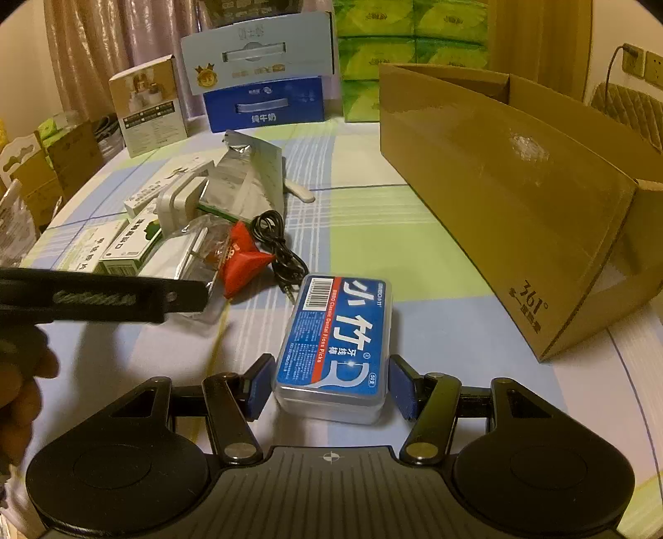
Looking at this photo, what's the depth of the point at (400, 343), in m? 0.186 m
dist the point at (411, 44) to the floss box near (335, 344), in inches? 19.7 in
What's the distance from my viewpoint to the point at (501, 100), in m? 0.337 m
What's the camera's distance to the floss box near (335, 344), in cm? 12.9 cm
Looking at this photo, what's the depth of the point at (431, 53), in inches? 15.0 in
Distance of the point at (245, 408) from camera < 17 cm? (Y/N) Y
